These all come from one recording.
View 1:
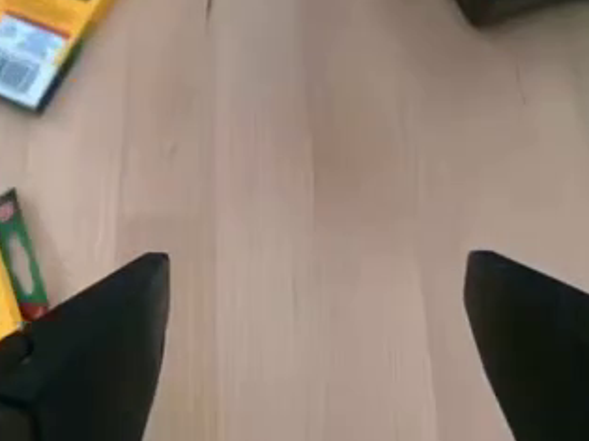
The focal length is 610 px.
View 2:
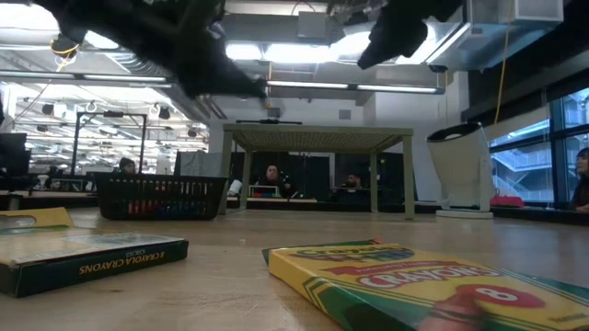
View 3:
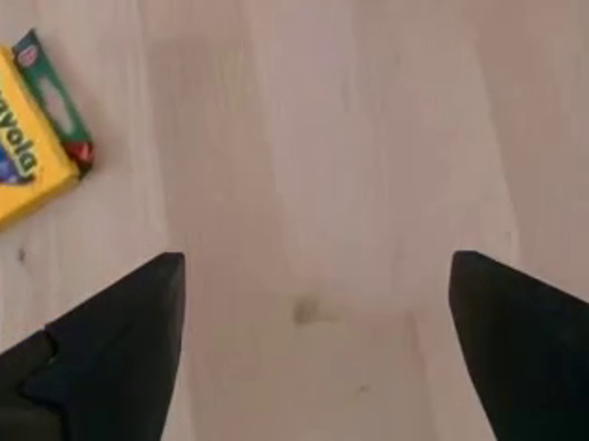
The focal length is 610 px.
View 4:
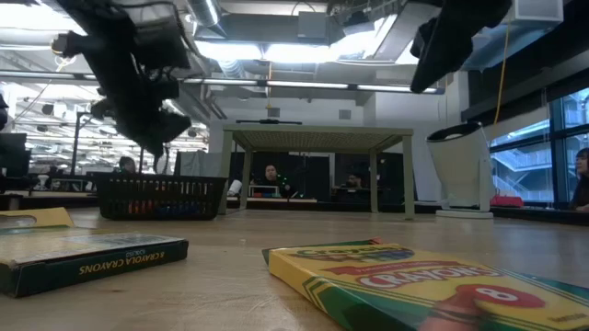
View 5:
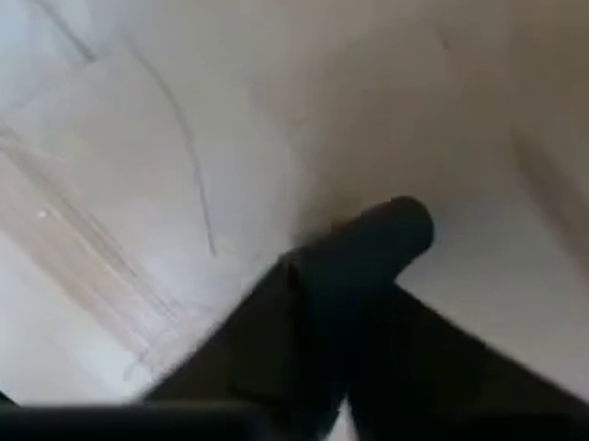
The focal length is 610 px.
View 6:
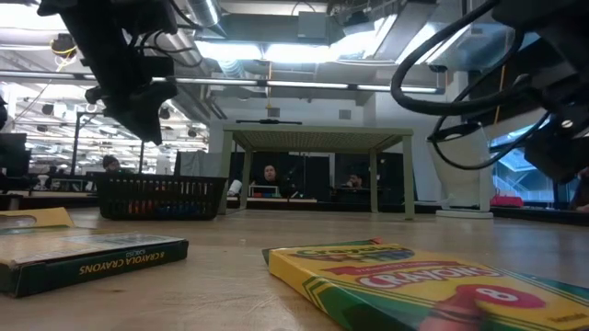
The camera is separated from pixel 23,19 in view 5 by 8.6 cm.
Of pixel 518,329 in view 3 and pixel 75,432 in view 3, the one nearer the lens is pixel 75,432 in view 3.
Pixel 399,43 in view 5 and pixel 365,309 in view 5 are 3.8 cm apart.
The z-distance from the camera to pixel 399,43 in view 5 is 7.6 cm.
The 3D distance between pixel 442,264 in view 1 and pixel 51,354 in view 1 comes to 24.0 cm.
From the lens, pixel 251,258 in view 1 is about 28.3 cm away.
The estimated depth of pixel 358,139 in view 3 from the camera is 25.4 cm.
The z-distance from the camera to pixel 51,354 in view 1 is 6.9 cm.
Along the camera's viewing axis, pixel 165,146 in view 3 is 25.7 cm out.
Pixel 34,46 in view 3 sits 25.8 cm from the camera.
